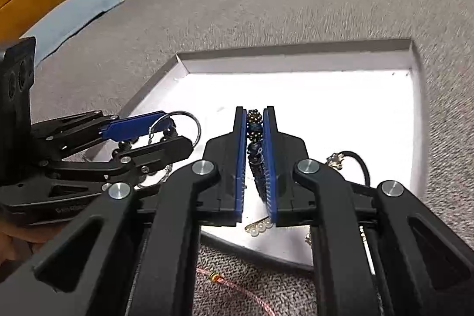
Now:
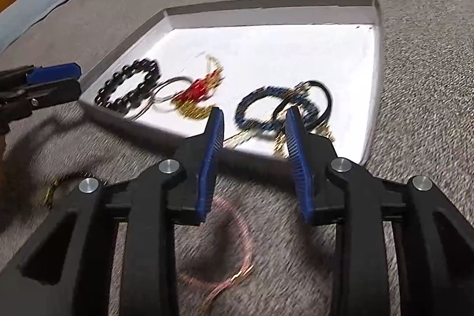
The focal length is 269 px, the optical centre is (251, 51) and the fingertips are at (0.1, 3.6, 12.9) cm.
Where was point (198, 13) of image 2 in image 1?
[215, 59]
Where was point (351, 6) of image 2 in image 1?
[385, 52]
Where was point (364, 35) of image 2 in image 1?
[401, 86]
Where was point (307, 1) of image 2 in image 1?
[335, 47]
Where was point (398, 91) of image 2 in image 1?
[440, 154]
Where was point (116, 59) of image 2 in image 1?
[132, 111]
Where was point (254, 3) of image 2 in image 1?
[276, 50]
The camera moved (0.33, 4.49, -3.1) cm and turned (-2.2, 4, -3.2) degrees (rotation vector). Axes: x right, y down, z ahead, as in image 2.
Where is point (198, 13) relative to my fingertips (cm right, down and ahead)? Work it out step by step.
Same point in image 1: (215, 59)
Lens distortion: small
Corrected for the turn = (215, 59) rotated by (2.2, -4, 3.2) degrees = (196, 46)
Disparity in y = 46 - 13 = 33 px
Pixels from centre = 46 - 51 = -5 px
Depth = (focal length * move down - pixels from centre * move ahead) / disparity = (269 * 4.49 - (-5) * (-3.1)) / 33 = (1207.81 - 15.5) / 33 = 1192.31 / 33 = 36.1 cm
Right of the camera: about -7.2 cm
Down from the camera: about -5.3 cm
Offset = (right, down, depth) - fingertips = (-7.2, -5.3, 36.1) - (0.1, 3.6, 12.9) = (-7.3, -8.9, 23.2) cm
Would closing now pinch that exact spot? no
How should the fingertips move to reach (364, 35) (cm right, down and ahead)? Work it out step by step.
Same point in image 1: (401, 86)
Lens distortion: too large to triangulate
Depth by eye: about 25.1 cm
Right of the camera: about 11.2 cm
Down from the camera: about -1.6 cm
Offset = (right, down, depth) - fingertips = (11.2, -1.6, 25.1) - (0.1, 3.6, 12.9) = (11.1, -5.2, 12.2) cm
Would closing now pinch that exact spot? no
